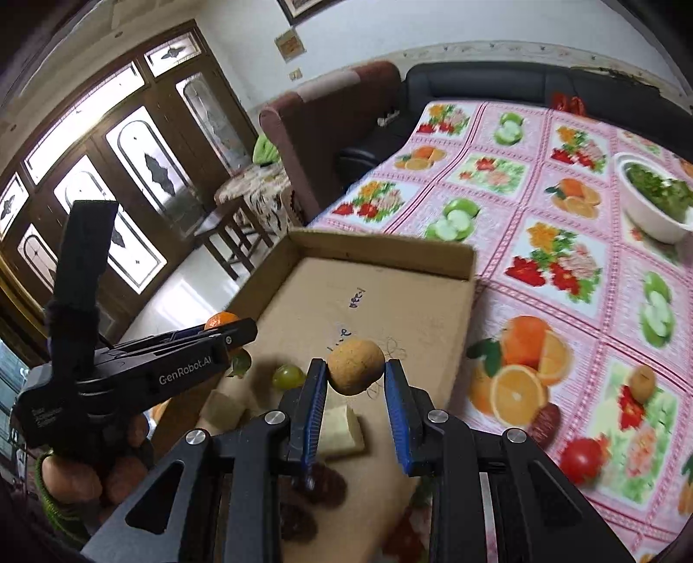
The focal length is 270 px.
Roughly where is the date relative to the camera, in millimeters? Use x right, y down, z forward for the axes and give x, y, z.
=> (117, 77, 118)
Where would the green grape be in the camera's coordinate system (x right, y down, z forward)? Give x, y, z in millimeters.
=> (-49, 59, 191)
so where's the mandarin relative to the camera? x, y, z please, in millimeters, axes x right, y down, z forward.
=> (-104, 17, 190)
